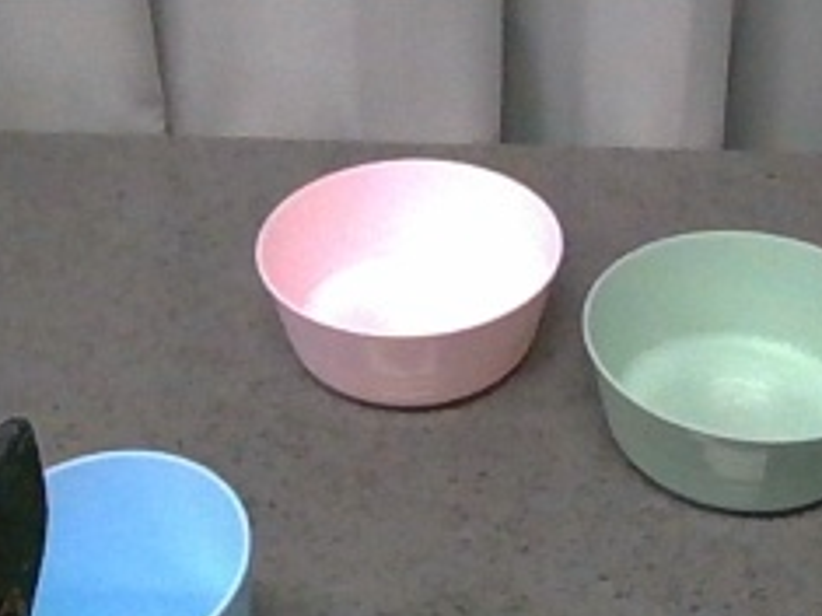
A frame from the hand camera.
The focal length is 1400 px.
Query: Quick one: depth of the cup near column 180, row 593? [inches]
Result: Around 16.2 inches.
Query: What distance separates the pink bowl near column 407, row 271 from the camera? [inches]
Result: Around 23.7 inches.
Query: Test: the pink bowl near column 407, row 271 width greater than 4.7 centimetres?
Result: Yes.
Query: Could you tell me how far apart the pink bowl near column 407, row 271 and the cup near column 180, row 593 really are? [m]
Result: Around 0.215 metres.
